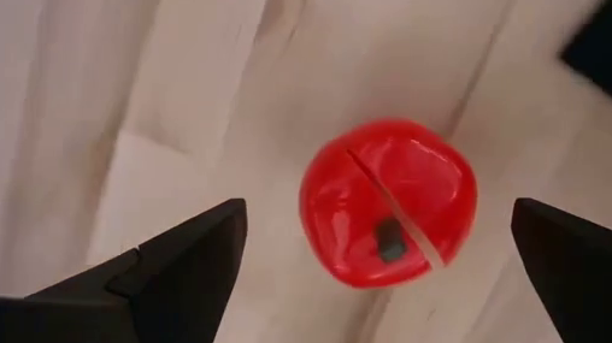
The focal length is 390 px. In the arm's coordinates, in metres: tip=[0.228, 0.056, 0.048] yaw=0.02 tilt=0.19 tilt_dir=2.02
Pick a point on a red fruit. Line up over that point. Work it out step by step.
Red fruit: pixel (388, 185)
Where the gripper would land: (386, 199)
Offset right in the image ≈ 0.001 m
Offset up in the image ≈ 0.004 m
Image right, in the arm's axes = (cos(yaw), sin(yaw)) = (cos(0.02), sin(0.02)) = (1.000, 0.020)
Image up, in the arm's axes = (-sin(yaw), cos(yaw)) = (-0.020, 1.000)
Move = offset right × image right + offset up × image up = 0.001 × (1.000, 0.020) + 0.004 × (-0.020, 1.000) = (0.001, 0.004) m
Goal = tip + move = (0.228, 0.056) + (0.001, 0.004) = (0.229, 0.060) m
Distance to move = √(0.001² + 0.004²) = 0.004 m
Lined up already (within 0.02 m)? 0.004 < 0.02, so yes
